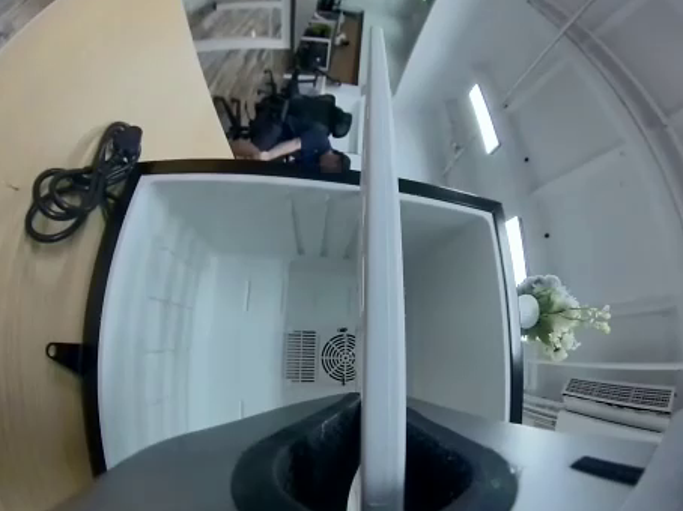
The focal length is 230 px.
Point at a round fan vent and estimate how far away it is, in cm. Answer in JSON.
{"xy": [339, 349], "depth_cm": 37.9}
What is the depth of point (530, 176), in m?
2.320
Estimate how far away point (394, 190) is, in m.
0.099
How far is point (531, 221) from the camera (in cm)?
232.8
